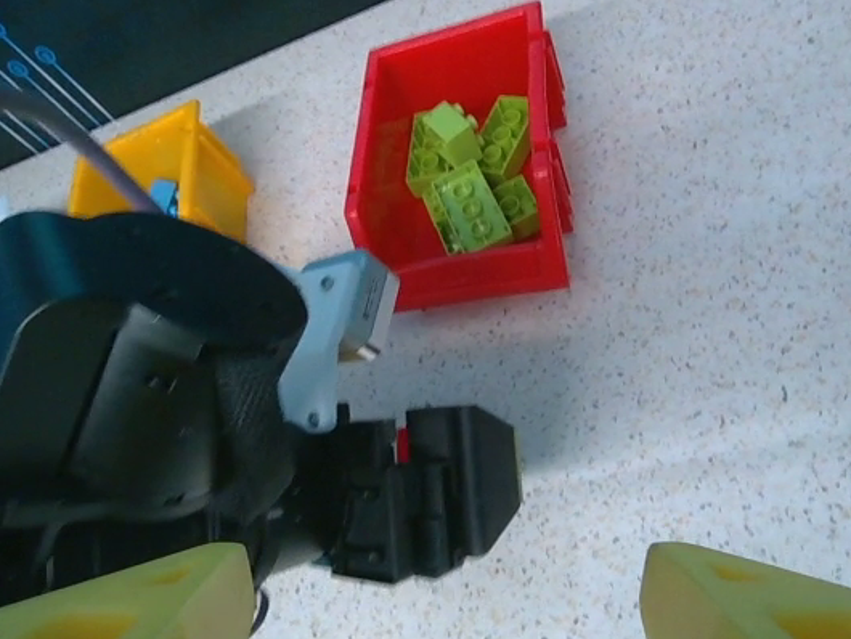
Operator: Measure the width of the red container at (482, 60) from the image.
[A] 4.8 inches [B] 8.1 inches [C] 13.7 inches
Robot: [A] 4.8 inches
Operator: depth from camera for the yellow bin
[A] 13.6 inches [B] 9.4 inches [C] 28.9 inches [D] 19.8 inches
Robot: [D] 19.8 inches
